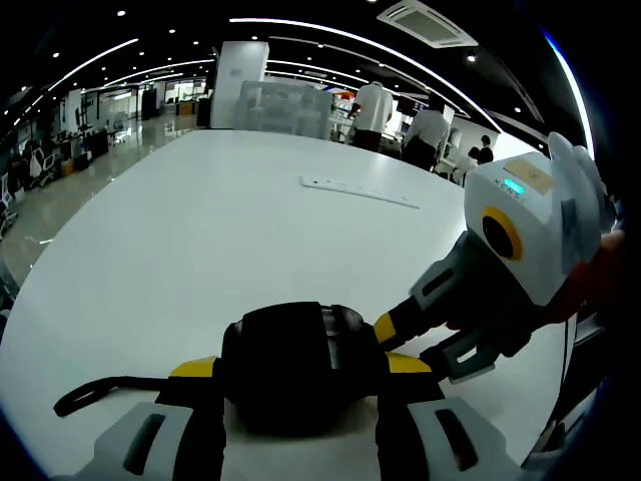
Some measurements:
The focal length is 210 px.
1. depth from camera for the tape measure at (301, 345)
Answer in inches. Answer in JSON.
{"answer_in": 2.9}
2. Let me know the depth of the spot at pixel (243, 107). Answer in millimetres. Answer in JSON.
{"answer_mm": 832}
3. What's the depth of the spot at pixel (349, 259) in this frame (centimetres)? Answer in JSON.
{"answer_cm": 24.8}
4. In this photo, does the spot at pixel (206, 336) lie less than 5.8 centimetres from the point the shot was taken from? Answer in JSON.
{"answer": false}
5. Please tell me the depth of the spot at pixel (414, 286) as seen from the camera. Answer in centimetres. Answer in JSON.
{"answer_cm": 14.6}
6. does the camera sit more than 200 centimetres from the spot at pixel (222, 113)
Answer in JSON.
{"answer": true}
